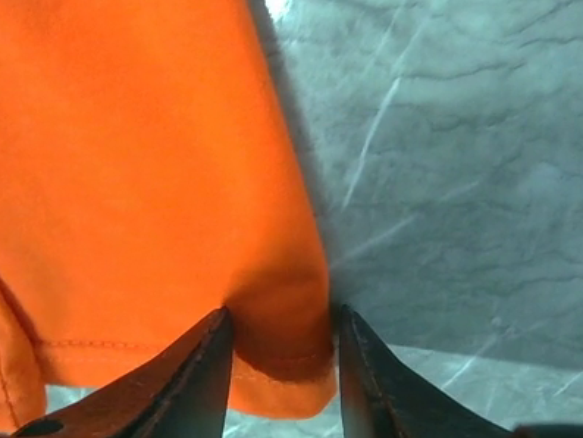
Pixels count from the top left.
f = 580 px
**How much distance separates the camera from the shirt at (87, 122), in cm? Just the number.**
12.6

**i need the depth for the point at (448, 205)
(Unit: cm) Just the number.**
12.1

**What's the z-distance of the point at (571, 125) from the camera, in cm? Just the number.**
10.6

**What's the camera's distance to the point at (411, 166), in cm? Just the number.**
11.9

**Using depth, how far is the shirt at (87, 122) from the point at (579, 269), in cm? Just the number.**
11.1

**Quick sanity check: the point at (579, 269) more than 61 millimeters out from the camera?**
Yes

